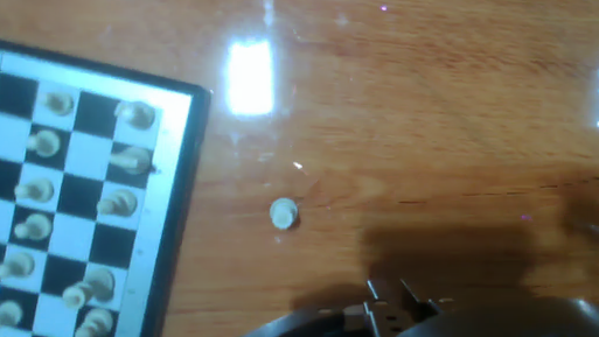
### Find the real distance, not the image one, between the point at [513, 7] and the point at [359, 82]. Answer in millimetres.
approx. 97 mm

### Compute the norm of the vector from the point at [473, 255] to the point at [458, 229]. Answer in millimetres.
approx. 18 mm

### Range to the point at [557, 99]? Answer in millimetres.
approx. 302 mm

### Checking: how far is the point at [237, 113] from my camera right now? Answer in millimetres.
approx. 303 mm

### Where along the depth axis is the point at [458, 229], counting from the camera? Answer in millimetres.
approx. 304 mm

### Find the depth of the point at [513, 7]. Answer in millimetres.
approx. 301 mm

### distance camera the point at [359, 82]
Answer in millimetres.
approx. 302 mm

